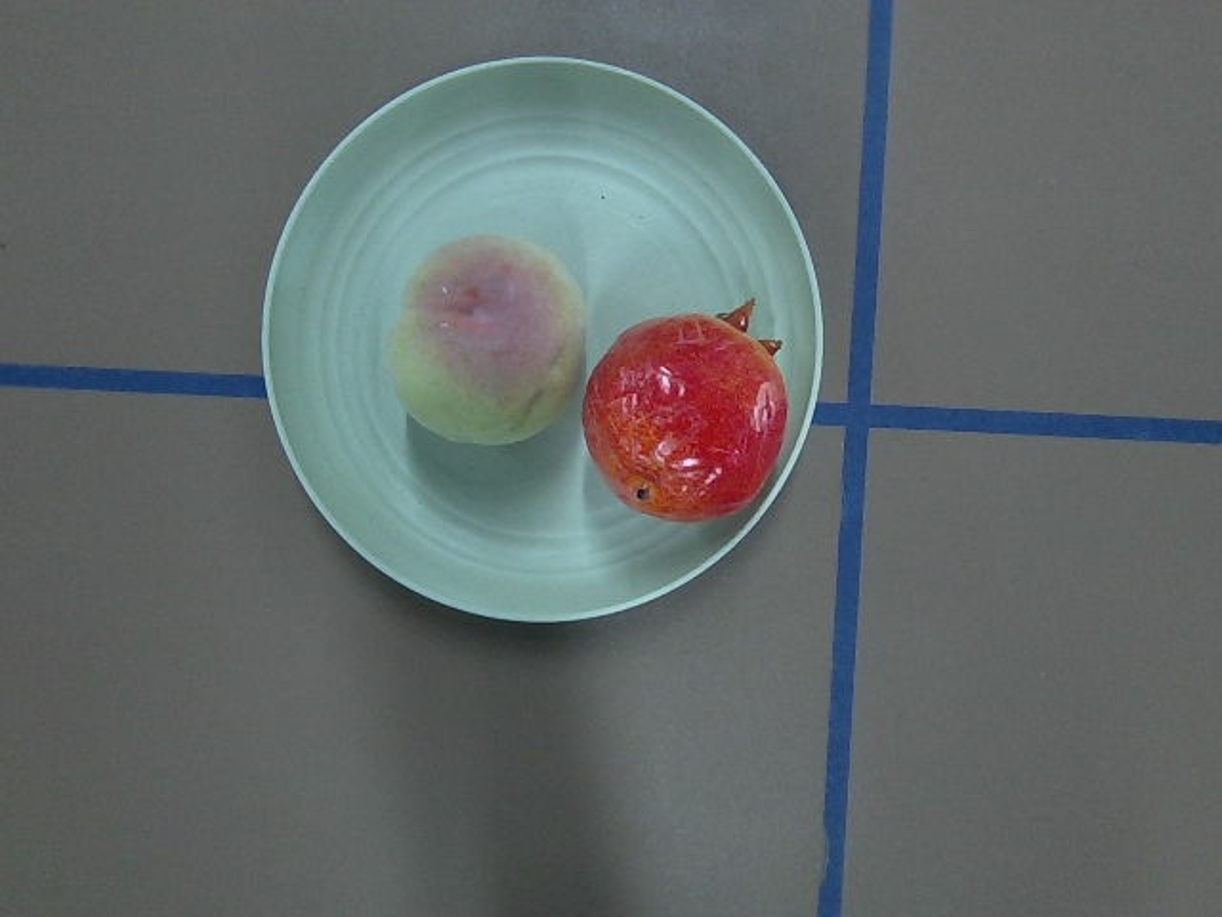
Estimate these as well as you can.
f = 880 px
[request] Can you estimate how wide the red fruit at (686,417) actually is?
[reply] ~0.075 m
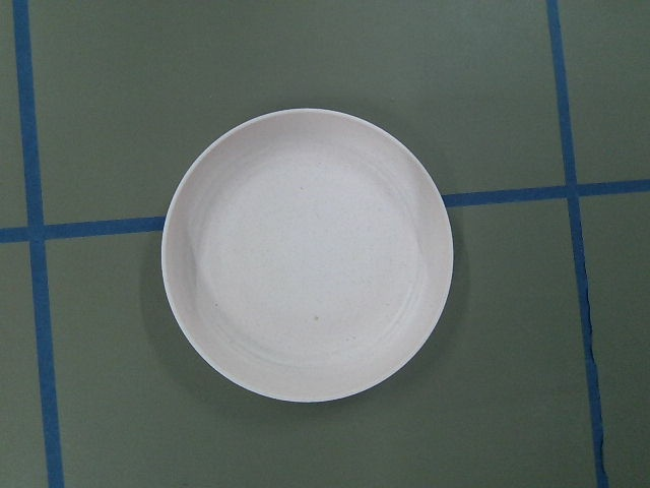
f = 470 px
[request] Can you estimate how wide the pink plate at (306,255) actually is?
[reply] ~0.203 m
